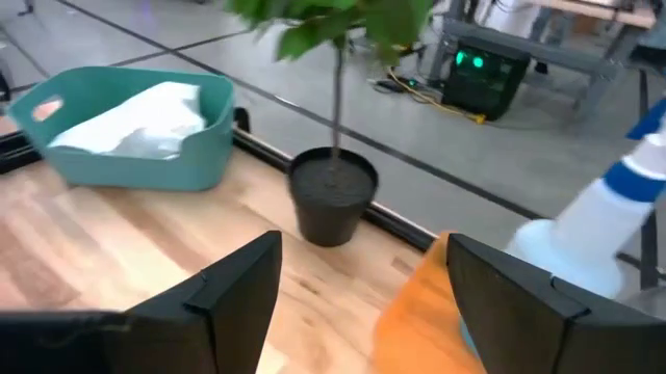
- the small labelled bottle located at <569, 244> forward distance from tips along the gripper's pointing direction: 146mm
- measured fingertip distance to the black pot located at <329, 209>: 294mm
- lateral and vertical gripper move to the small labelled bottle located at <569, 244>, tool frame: 183mm to the right, then 83mm down
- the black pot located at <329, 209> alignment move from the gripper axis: 16mm to the left, then 108mm down
